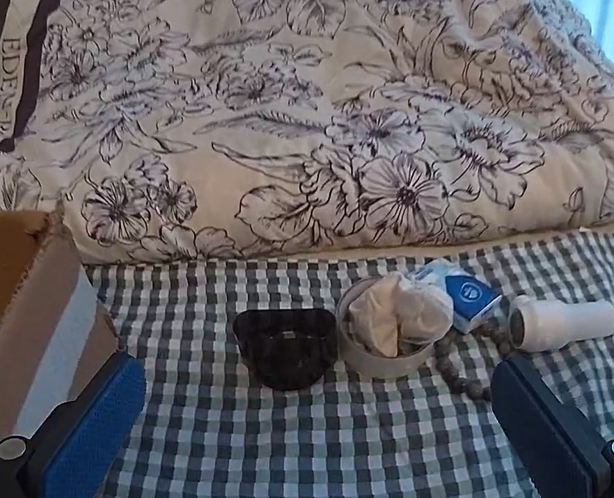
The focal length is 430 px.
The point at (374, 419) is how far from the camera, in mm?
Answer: 284
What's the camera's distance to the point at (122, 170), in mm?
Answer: 405
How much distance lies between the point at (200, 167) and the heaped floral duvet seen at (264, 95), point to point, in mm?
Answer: 132
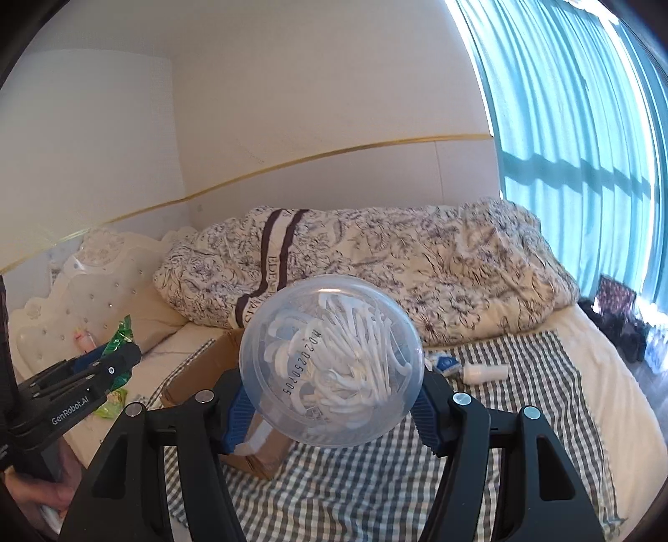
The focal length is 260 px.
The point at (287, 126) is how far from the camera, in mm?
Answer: 1301
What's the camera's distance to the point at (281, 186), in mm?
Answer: 1438
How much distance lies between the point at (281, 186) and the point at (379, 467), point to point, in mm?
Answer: 1452
